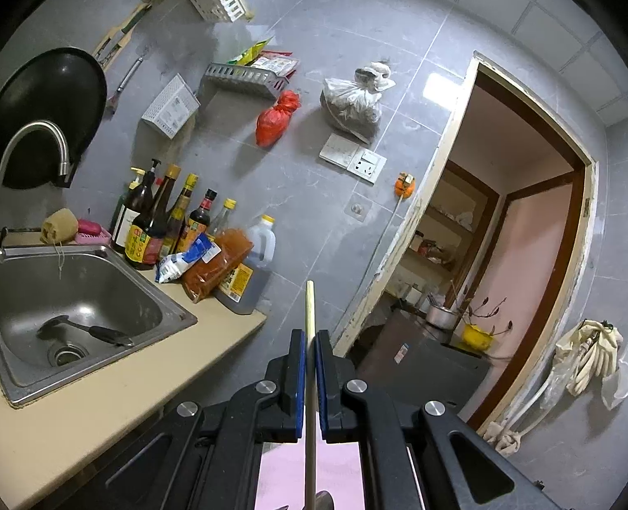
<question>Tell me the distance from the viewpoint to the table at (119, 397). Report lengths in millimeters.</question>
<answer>Approximately 199 mm.</answer>
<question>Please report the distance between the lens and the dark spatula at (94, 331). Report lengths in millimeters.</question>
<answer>It's roughly 281 mm from the lens.</answer>
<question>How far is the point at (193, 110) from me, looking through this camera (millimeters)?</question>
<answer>About 605 mm from the camera.</answer>
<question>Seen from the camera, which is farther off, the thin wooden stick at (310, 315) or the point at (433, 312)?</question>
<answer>That would be the point at (433, 312).</answer>
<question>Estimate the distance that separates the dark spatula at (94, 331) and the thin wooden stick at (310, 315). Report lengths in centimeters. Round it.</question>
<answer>Best guess: 39 cm.</answer>
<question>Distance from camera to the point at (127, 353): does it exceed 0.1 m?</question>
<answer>Yes</answer>
